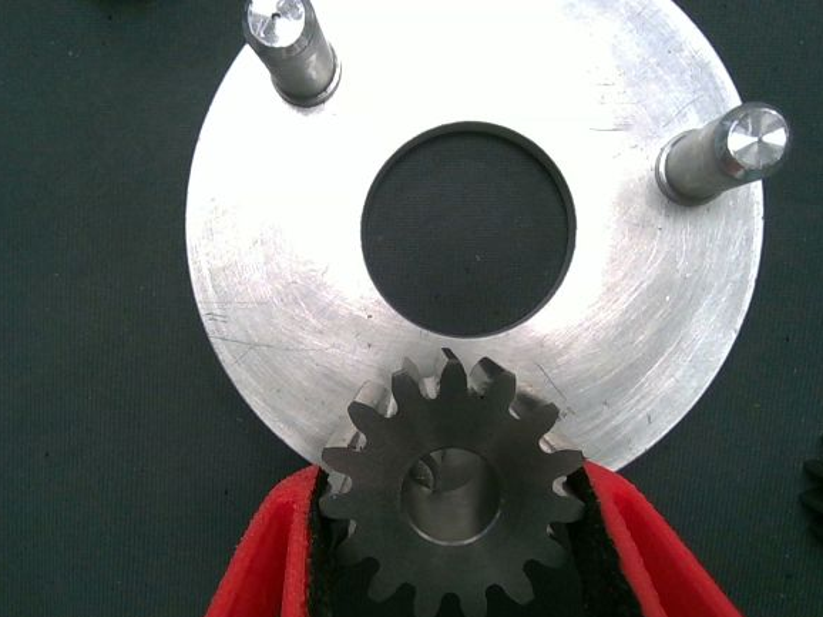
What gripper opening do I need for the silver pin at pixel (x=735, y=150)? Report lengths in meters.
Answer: 0.014 meters
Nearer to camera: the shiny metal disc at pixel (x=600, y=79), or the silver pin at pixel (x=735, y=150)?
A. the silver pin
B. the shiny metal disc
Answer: A
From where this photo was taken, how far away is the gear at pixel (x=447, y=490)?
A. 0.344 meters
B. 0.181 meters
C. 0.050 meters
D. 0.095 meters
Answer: D
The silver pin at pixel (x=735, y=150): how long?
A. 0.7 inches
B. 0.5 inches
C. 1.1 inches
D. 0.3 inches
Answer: C
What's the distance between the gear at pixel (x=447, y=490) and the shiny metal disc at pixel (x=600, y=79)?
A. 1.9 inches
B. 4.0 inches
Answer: B
